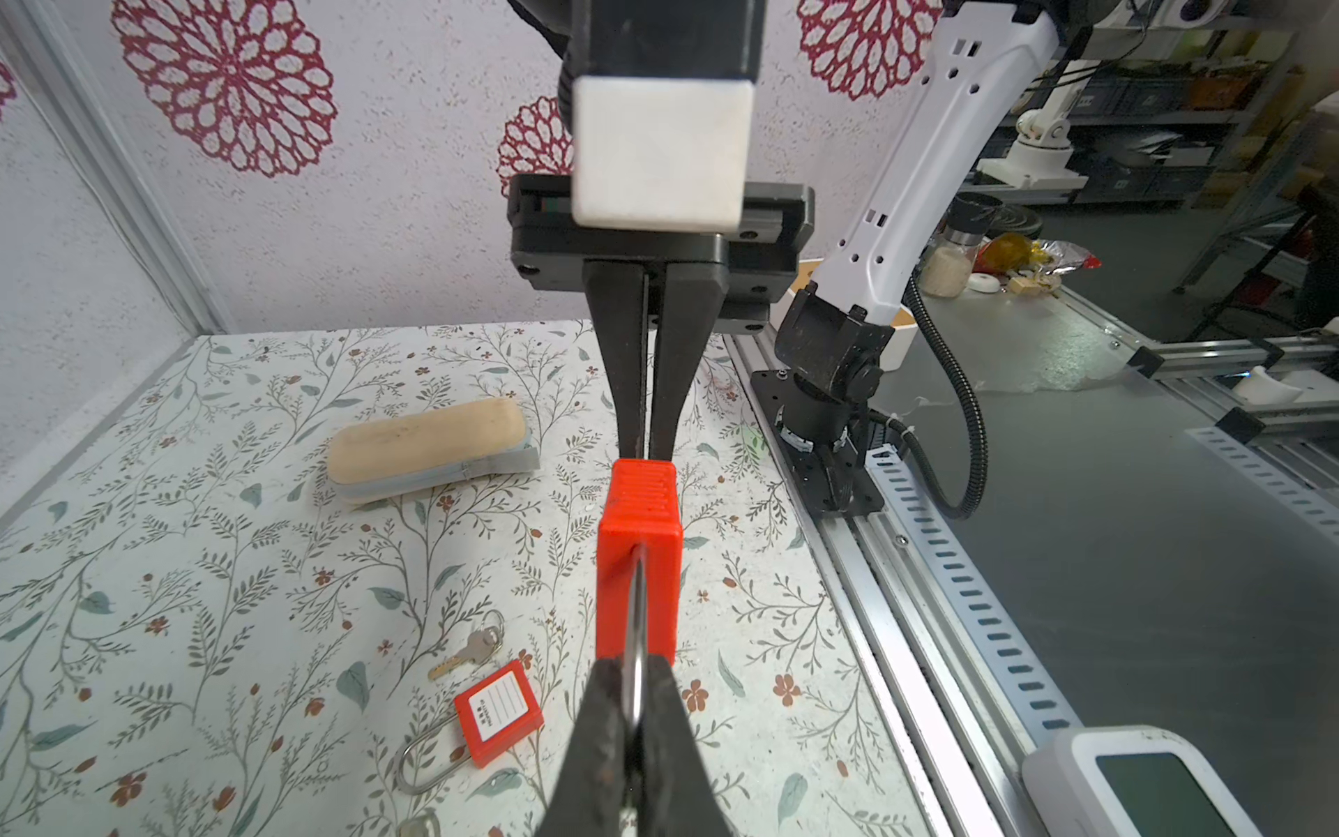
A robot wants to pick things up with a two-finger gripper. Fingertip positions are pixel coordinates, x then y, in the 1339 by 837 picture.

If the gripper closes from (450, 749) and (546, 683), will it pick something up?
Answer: Yes

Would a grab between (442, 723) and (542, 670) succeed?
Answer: Yes

